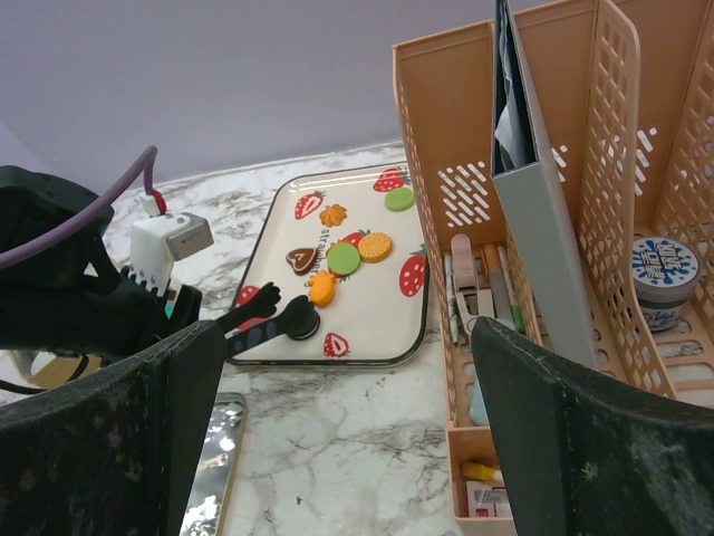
Query: If the green cookie seen at (343, 257) started tipping sideways toward the grey folder, which side of the green cookie seen at (343, 257), right or left as the camera sees it, would need a brace?
Result: right
Query: For someone opposite the camera, to bring the orange fish cookie seen at (375, 246) closer to the grey folder, should I say move it to your left or right?
Result: left
Query: Would the orange fish cookie seen at (375, 246) take up less of the picture if it were relocated to the grey folder's position?
Result: no
Query: Would the green cookie seen at (343, 257) take up less of the picture if it were relocated to the grey folder's position?
Result: no
